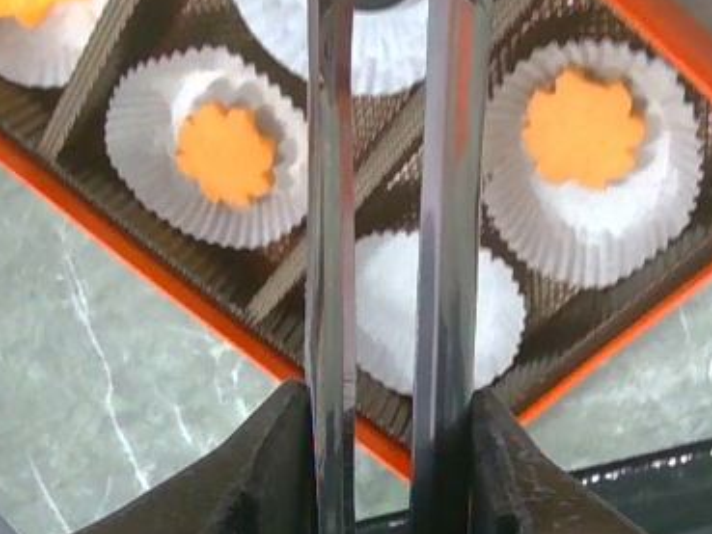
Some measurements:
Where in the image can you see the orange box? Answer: column 666, row 54
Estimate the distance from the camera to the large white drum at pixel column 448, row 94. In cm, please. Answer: no large white drum in this image
